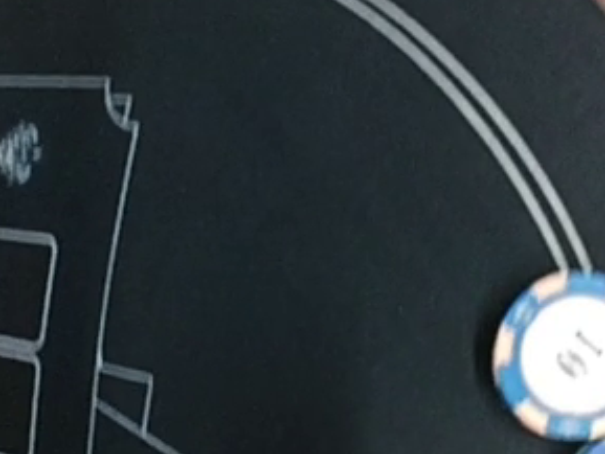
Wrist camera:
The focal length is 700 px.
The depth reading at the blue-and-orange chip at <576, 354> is 0.15 m.
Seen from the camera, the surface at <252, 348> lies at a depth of 0.18 m.
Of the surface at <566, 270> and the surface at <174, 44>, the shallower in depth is the surface at <566, 270>.
